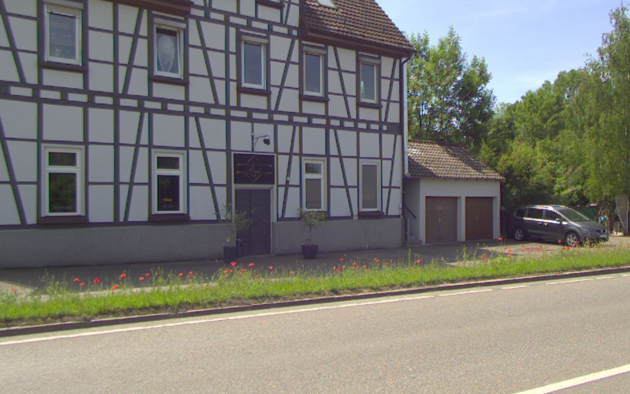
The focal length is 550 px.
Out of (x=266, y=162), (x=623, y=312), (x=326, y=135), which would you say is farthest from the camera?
(x=326, y=135)

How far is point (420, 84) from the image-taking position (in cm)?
3228

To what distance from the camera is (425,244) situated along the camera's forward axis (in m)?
22.9

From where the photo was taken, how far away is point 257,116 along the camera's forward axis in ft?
65.9

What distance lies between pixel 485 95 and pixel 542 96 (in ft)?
124

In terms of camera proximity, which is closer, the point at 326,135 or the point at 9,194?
the point at 9,194

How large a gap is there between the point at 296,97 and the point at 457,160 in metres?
10.5

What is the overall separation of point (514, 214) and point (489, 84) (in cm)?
969

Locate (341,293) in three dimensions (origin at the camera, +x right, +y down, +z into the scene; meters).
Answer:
(0.41, 1.38, 8.17)

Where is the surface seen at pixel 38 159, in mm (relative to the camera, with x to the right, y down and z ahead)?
(-7909, -1032, 16016)

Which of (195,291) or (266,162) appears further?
(266,162)

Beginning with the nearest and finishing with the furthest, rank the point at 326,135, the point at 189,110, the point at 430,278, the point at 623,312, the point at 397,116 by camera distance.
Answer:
the point at 623,312 → the point at 430,278 → the point at 189,110 → the point at 326,135 → the point at 397,116

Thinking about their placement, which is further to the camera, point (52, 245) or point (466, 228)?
point (466, 228)

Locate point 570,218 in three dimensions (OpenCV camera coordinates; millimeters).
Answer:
(11642, 951, 24818)

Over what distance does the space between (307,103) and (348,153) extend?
2639mm

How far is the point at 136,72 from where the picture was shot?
17.6 metres

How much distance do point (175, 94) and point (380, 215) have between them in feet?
32.1

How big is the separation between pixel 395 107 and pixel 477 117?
10608 mm

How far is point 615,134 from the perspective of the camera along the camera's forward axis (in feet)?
100

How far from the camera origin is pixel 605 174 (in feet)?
105

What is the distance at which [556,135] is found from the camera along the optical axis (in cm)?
5657

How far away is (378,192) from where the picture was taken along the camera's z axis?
23347mm

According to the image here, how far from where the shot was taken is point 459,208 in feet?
87.3
